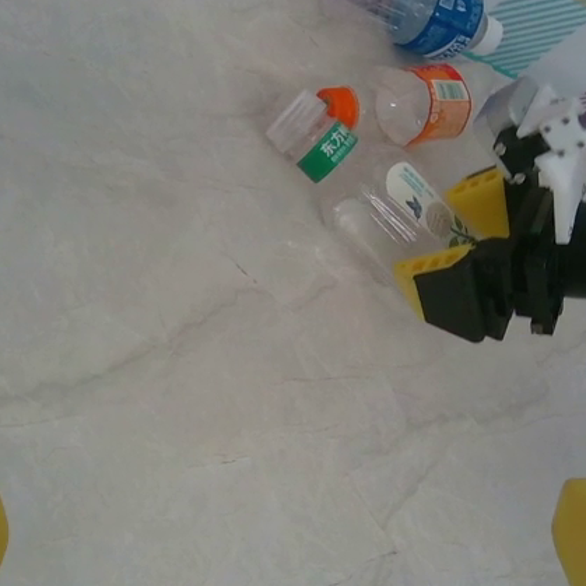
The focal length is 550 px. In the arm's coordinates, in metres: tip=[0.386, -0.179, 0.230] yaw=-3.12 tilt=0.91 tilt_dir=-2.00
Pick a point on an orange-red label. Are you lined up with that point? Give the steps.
Orange-red label: at (452, 98)
Spot straight below the gripper: (66, 501)
Error right in the picture ≈ 0.220 m
Error up in the picture ≈ 0.269 m
Picture right, in the arm's axes = (cos(yaw), sin(yaw)) = (cos(-3.12), sin(-3.12)) = (-1.000, -0.022)
Picture up, in the arm's axes = (-sin(yaw), cos(yaw)) = (0.022, -1.000)
Move = error right × picture right + error up × picture up = 0.220 × (-1.000, -0.022) + 0.269 × (0.022, -1.000) = (-0.214, -0.274) m
Goal = tip + move = (0.386, -0.179) + (-0.214, -0.274) = (0.172, -0.453) m
Length of the move = √((-0.214)² + (-0.274)²) = 0.348 m
Lined up (within 0.02 m)? 0.348 ≥ 0.02, so no
